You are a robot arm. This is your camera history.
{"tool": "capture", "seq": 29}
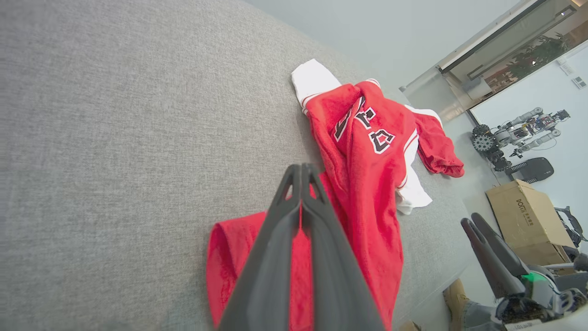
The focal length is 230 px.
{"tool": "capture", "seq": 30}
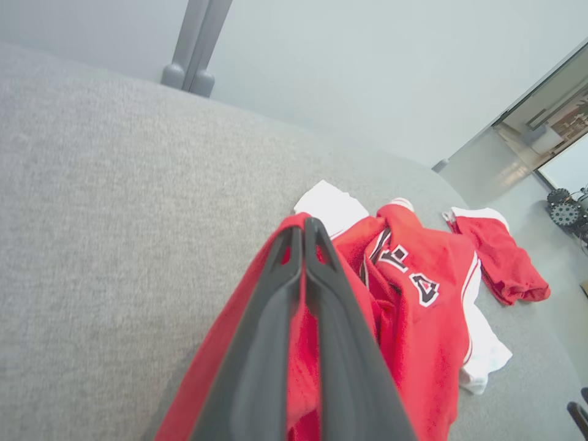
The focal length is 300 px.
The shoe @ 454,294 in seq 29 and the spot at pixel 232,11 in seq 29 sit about 46.9 in from each other.
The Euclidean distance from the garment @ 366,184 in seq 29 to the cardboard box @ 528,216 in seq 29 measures 92.1 in.
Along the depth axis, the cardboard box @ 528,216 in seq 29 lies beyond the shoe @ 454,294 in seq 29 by 31.1 in.
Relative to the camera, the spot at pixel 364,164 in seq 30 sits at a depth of 17.7 in.
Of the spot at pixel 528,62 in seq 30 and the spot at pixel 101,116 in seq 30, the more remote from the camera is the spot at pixel 528,62 in seq 30.
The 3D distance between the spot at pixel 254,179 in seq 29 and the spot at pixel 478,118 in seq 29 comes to 179.7 in.
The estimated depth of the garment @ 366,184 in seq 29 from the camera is 7.8 in.
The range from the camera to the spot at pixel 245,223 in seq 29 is 5.9 in.
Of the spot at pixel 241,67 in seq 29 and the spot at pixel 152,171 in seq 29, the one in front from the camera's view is the spot at pixel 152,171 in seq 29.
